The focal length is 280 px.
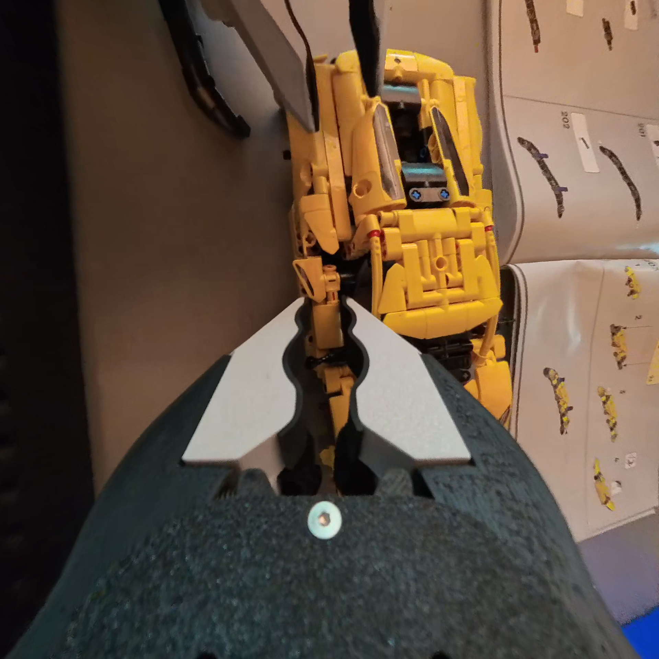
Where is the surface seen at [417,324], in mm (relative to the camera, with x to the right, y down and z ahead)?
(43, -2, 134)

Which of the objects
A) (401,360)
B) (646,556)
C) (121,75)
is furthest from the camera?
(646,556)

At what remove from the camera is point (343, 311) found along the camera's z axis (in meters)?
0.126

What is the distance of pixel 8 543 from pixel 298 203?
8.75 inches

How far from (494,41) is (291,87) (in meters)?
0.212

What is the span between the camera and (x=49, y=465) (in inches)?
5.52

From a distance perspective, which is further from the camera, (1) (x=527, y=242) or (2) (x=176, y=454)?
(1) (x=527, y=242)

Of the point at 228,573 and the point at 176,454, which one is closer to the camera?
the point at 228,573

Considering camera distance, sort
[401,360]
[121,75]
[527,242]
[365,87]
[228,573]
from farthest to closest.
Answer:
[527,242] → [121,75] → [365,87] → [401,360] → [228,573]

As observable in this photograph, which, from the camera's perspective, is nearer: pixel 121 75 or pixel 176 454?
pixel 176 454

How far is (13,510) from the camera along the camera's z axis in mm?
134

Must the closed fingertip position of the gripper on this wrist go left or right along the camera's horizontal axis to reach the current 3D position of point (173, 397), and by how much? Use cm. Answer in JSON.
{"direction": "left", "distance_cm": 9.4}

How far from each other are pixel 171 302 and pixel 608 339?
0.351 metres

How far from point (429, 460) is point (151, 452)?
65mm

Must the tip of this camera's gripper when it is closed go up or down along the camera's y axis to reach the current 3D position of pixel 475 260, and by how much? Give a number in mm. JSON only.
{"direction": "up", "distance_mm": 20}

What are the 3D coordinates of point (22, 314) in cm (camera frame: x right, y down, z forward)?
(-14.9, -0.7, 13.4)

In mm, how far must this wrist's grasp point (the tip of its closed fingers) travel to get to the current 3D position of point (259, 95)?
141

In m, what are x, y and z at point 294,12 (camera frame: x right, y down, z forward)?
(-0.023, -0.203, 0.177)

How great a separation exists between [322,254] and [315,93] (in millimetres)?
68

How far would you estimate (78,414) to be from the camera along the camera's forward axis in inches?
5.92

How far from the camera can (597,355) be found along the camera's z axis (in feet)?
0.804

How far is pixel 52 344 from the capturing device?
14.2 centimetres

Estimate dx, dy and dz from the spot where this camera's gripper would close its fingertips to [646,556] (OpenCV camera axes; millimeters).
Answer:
(331, 251, 135)

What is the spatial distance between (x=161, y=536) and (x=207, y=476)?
1.3 cm

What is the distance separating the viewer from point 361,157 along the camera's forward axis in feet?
0.442

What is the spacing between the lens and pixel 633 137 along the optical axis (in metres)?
0.247

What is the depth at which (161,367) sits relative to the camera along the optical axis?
0.166 meters
